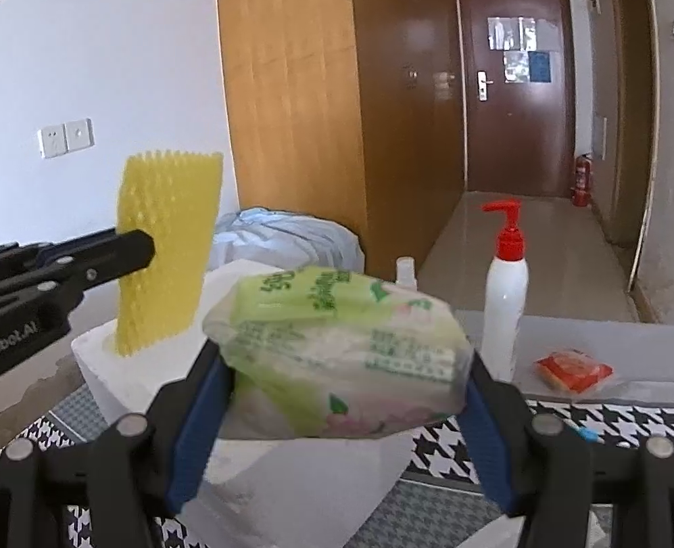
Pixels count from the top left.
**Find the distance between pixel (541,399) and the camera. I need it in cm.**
38.0 centimetres.

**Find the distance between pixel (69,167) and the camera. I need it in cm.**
99.0 centimetres.

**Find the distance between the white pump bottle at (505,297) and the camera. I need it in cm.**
34.7 centimetres.

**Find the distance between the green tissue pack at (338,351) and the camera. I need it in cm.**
10.3 centimetres.

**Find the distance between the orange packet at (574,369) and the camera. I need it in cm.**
37.7 centimetres.

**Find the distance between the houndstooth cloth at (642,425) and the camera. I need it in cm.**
30.9 centimetres.

